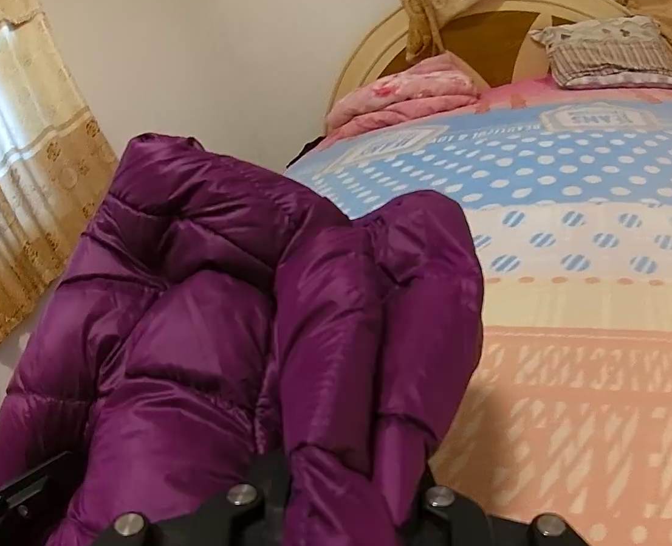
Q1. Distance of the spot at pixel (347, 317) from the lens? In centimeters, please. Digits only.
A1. 11.5

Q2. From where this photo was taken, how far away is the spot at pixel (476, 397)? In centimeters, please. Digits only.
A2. 21.9

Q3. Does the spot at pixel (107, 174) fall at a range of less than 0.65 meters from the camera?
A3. No.

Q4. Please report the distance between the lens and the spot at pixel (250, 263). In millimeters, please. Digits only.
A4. 158

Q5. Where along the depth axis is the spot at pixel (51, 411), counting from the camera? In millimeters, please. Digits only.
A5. 116

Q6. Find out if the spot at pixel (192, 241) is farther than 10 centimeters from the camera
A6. Yes.

